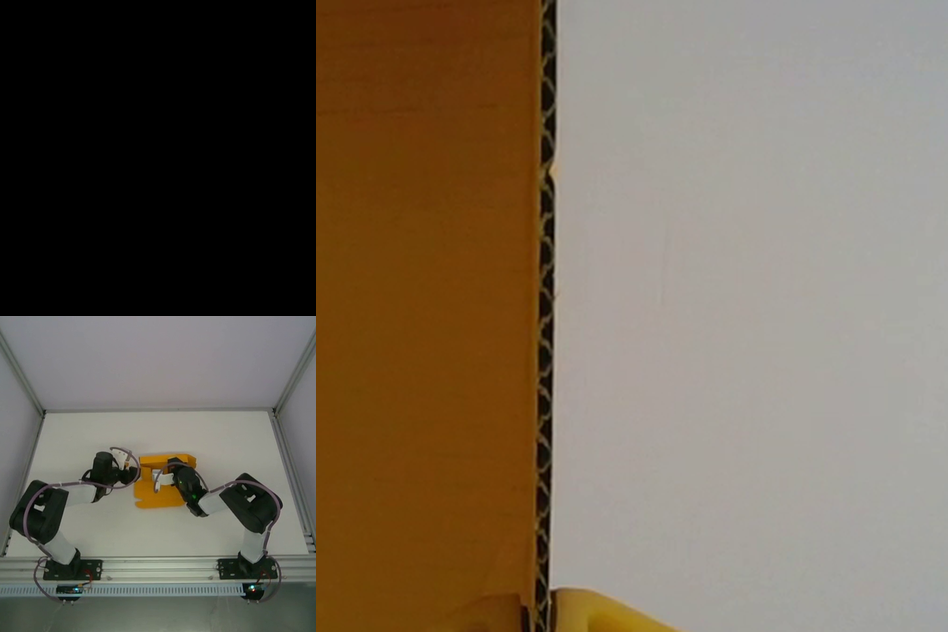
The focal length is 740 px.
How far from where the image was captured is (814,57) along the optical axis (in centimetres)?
24.5

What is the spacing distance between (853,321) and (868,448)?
0.043 metres

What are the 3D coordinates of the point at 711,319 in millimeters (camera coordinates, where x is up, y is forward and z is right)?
(-2, 248, 25)

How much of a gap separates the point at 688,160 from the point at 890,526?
140 mm

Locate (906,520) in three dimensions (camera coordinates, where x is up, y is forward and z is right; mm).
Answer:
(-69, 257, 91)

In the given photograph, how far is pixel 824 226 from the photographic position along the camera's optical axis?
0.814 feet

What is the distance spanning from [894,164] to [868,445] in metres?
0.092

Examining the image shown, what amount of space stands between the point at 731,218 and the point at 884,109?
58mm

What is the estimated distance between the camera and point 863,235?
0.249 m

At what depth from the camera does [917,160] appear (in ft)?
0.816

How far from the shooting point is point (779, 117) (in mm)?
245

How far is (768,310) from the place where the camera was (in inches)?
9.81

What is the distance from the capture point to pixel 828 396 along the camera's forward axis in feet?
0.829

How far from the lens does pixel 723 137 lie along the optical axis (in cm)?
24.4

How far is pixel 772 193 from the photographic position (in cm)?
24.6

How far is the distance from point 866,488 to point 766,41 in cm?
14.9

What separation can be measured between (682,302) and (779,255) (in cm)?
3.5

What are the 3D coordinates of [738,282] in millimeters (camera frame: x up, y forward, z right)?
(11, 248, 34)
